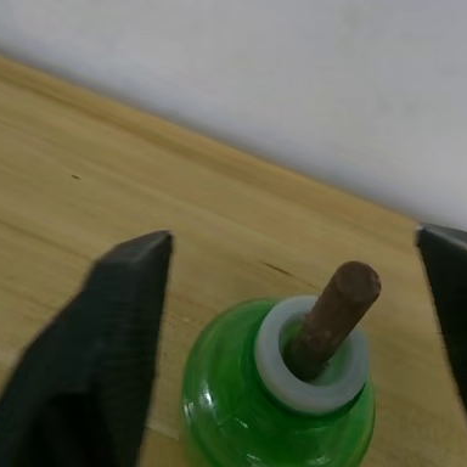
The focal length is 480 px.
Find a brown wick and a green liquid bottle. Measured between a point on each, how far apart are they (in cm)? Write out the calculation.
Brown wick: pixel (336, 299), depth ≈ 8.0 cm
Green liquid bottle: pixel (281, 401), depth ≈ 8.7 cm
Offset across the image ≈ 2.2 cm
Depth offset = 8.7 − 8.0 = 0.7 cm
Total distance = √(offset across the image² + depth offset²) = √(2.2² + 0.7²) = 2.3 cm
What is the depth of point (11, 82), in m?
0.205
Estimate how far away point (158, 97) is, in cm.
20.4
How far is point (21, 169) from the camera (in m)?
0.168
